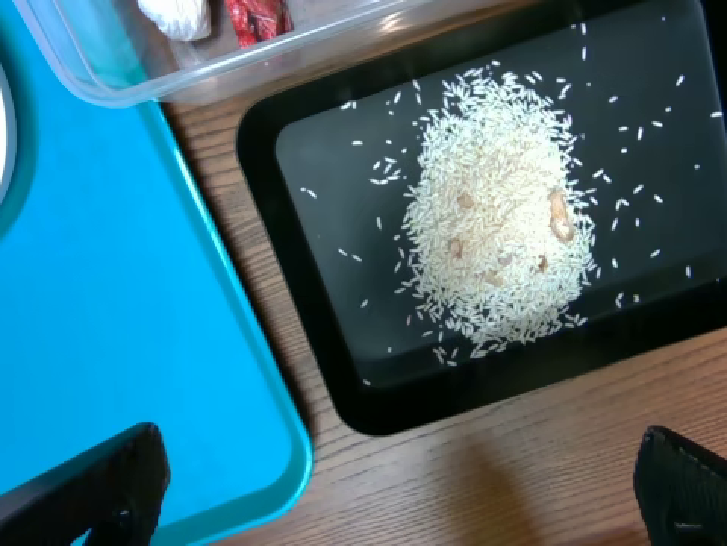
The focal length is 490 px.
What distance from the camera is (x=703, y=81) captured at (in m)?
0.26

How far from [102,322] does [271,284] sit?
10.4cm

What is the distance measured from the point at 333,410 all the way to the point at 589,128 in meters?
0.23

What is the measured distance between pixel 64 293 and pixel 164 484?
0.24m

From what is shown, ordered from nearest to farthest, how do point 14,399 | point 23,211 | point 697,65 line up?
point 697,65, point 23,211, point 14,399

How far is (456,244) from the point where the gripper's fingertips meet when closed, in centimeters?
19.9

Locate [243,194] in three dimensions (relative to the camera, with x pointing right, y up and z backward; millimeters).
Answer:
(-68, 44, -285)

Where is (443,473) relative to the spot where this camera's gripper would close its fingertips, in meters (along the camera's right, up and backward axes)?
(0.045, -0.095, -0.218)

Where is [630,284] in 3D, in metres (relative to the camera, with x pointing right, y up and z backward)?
(0.160, -0.007, -0.283)

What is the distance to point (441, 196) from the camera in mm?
276

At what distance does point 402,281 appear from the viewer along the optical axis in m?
0.29

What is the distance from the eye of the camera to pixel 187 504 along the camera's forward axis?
32.4cm

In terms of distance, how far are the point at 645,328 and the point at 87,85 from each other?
0.30m

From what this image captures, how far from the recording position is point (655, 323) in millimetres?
279

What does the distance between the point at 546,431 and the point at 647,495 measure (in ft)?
0.76

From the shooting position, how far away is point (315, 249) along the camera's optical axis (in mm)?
288

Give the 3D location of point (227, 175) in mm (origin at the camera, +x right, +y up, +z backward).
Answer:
(-76, 55, -284)

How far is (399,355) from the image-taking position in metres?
0.30

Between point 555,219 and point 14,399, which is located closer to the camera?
point 555,219

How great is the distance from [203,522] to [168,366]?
10.5 cm

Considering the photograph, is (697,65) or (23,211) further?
(23,211)

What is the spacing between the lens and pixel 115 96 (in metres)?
0.18

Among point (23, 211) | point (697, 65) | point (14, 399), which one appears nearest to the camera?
point (697, 65)

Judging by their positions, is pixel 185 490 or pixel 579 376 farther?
pixel 185 490

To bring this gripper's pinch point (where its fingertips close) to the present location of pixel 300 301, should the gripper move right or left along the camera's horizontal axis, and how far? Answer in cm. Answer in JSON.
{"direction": "left", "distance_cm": 4.2}

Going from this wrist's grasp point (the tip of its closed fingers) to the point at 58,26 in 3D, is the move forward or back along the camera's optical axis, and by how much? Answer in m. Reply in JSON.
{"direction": "forward", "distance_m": 0.088}

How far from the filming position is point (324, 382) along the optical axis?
282mm
